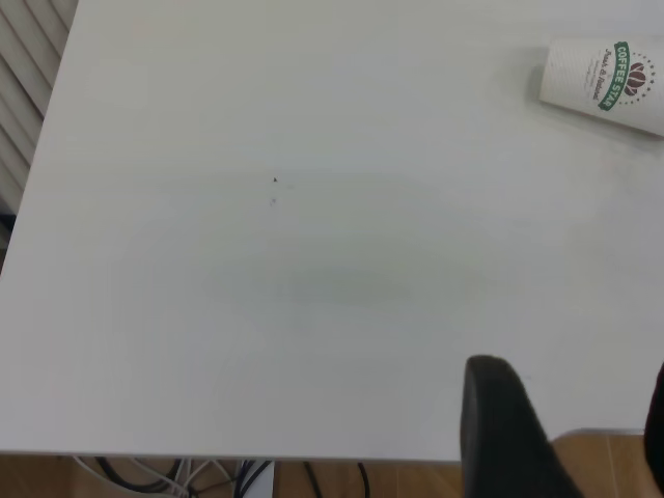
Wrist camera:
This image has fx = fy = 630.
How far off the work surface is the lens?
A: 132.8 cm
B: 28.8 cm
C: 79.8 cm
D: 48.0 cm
D: 48.0 cm
